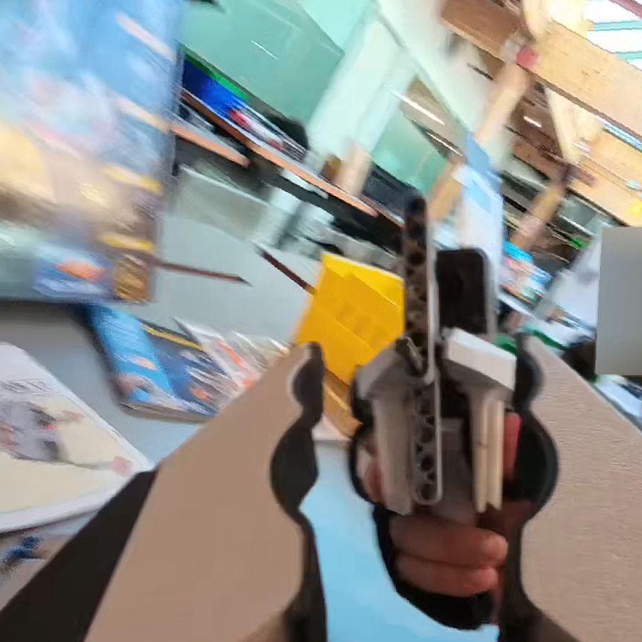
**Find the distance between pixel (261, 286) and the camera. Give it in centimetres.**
Around 80.2 cm

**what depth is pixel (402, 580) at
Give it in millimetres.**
Around 244 mm

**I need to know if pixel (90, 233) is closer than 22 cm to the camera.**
No

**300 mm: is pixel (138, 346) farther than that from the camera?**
Yes

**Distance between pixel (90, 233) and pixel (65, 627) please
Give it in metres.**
Around 0.374 m

